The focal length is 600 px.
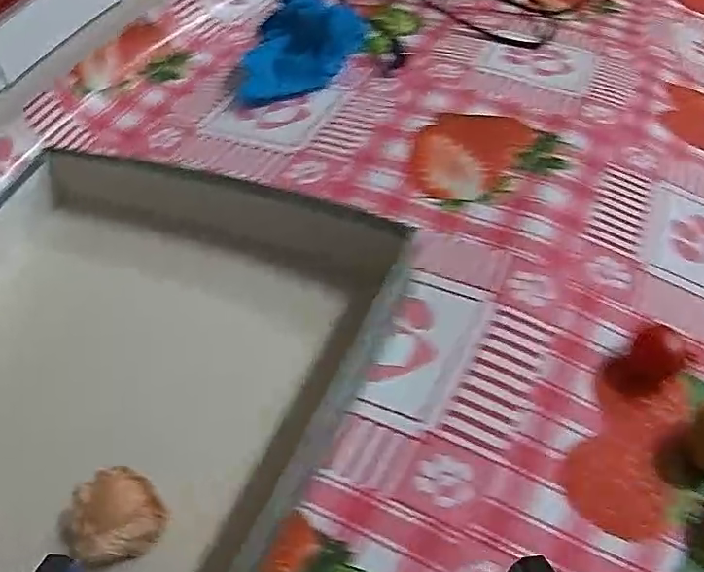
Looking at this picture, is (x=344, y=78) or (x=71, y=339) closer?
(x=71, y=339)

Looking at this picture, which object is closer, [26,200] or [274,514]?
[274,514]

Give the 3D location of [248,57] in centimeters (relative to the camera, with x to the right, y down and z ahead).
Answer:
(-6.2, -14.7, 35.9)

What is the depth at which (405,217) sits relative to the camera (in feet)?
0.906

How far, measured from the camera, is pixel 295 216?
0.798 feet

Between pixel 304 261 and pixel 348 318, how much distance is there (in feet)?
0.112

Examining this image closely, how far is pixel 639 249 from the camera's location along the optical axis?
0.844ft

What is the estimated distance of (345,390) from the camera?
0.191 m

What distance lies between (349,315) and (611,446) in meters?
0.112

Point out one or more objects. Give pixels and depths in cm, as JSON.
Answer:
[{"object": "husked fruit", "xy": [114, 516], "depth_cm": 16.8}, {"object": "blue cloth", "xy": [303, 42], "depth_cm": 36.8}]

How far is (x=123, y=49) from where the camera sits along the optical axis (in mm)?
365

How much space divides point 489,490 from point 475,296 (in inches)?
3.28

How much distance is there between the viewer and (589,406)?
20.9 cm

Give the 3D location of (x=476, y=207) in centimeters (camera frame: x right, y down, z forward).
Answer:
(5.9, -3.8, 27.8)

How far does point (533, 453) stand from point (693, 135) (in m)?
0.238

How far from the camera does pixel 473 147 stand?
30.6 centimetres

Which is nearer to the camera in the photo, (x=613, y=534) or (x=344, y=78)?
(x=613, y=534)

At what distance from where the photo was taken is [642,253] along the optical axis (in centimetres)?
25.6
